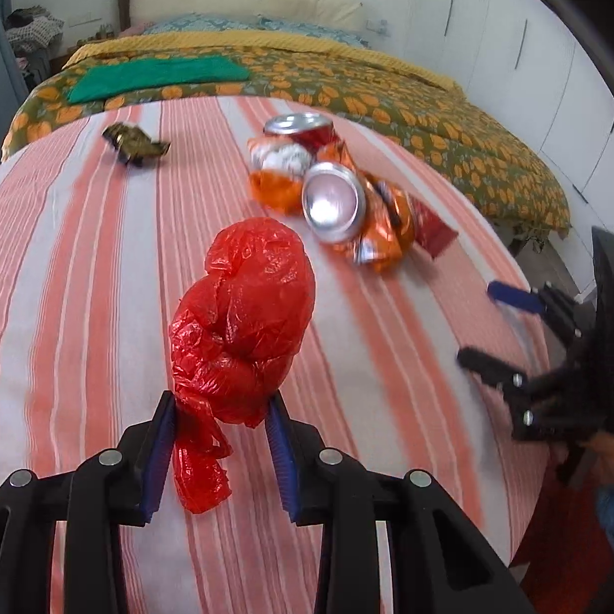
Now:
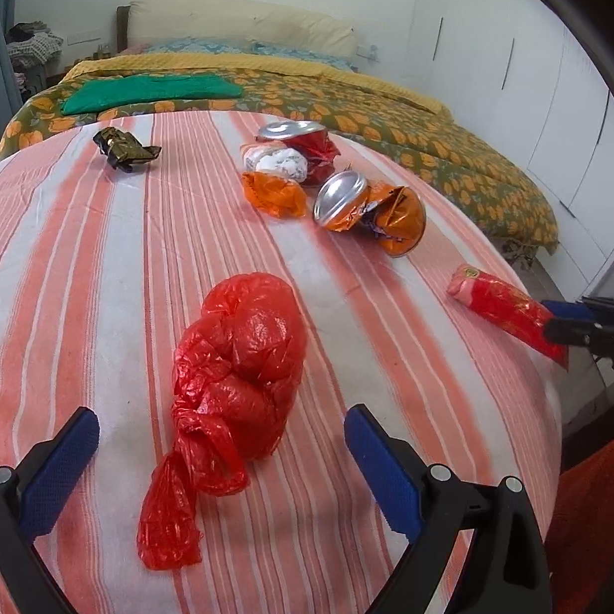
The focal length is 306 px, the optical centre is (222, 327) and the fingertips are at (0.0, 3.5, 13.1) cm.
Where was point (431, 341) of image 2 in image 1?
[423, 339]
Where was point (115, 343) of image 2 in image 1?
[137, 344]
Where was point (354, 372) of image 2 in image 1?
[347, 368]
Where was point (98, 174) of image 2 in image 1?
[110, 172]
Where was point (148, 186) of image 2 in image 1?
[159, 185]
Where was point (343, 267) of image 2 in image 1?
[344, 267]
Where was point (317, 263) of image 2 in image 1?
[319, 263]
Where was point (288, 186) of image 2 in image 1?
[293, 185]
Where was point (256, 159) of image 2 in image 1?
[263, 156]
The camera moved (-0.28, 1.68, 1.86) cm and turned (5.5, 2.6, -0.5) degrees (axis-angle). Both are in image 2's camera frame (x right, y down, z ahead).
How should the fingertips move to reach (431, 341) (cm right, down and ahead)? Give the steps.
In image 1: (423, 339)
Lens distortion: significant, but it mostly cancels in the depth
Corrected for the turn = (423, 339) rotated by (-5.5, -2.6, 0.5) degrees = (405, 370)
Disparity in y = 370 - 341 = 29 px
Pixels from centre = 370 - 327 = 43 px
Depth = (focal length * move down - pixels from centre * move ahead) / disparity = (306 * 1.68 - 43 * 1.86) / 29 = (514.08 - 79.98) / 29 = 434.1 / 29 = 15.0 cm
Right of the camera: about 12.4 cm
Down from the camera: about 0.9 cm
From the fingertips = (right, down, depth) - fingertips = (12.4, 0.9, 15.0) - (0.0, 3.5, 13.1) = (12.4, -2.6, 1.9) cm
Between the fingers? no
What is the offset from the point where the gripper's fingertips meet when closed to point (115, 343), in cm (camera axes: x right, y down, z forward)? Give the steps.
In image 1: (137, 344)
Lens distortion: small
Corrected for the turn = (137, 344) rotated by (-5.5, -2.6, 0.5) degrees = (121, 373)
Disparity in y = 373 - 343 = 30 px
Pixels from centre = 373 - 327 = 46 px
Depth = (focal length * move down - pixels from centre * move ahead) / disparity = (306 * 1.68 - 46 * 1.86) / 30 = (514.08 - 85.56) / 30 = 428.52 / 30 = 14.3 cm
Right of the camera: about -5.2 cm
Down from the camera: about 0.8 cm
From the fingertips = (right, down, depth) - fingertips = (-5.2, 0.8, 14.3) - (0.0, 3.5, 13.1) = (-5.2, -2.7, 1.2) cm
Between the fingers? no
